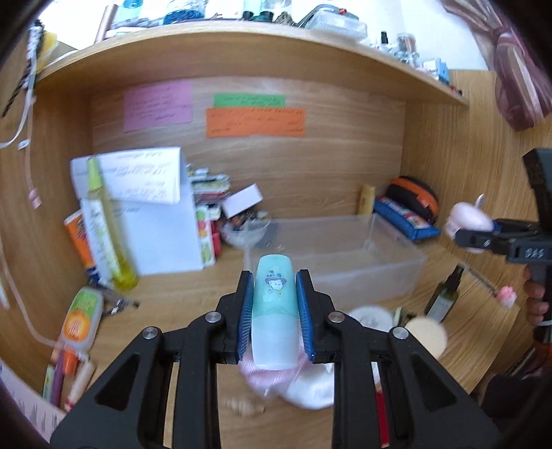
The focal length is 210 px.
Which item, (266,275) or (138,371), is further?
(266,275)

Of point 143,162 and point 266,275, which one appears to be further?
point 143,162

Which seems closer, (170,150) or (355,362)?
(355,362)

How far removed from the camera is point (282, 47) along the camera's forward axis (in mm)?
211

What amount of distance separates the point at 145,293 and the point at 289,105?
17.40 inches

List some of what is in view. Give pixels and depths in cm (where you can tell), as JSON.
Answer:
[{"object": "yellow spray bottle", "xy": [106, 225], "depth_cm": 23.2}, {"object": "pink gadget", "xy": [465, 217]}, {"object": "clear plastic bin", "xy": [373, 272]}]

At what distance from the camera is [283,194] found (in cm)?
47.4

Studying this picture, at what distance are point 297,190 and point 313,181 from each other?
43 mm

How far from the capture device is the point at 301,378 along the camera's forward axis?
5.45 inches

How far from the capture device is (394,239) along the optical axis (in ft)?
1.100

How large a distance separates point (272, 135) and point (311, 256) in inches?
10.06

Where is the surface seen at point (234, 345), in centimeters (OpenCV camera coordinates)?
(-1.5, 4.5, 6.8)

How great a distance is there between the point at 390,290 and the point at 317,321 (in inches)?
9.94

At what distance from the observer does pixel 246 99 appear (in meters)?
0.365

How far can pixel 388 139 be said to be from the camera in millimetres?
496

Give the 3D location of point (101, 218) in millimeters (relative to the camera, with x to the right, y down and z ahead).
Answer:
(-241, -7, 220)

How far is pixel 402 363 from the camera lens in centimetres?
5.0

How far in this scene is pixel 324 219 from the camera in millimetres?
371
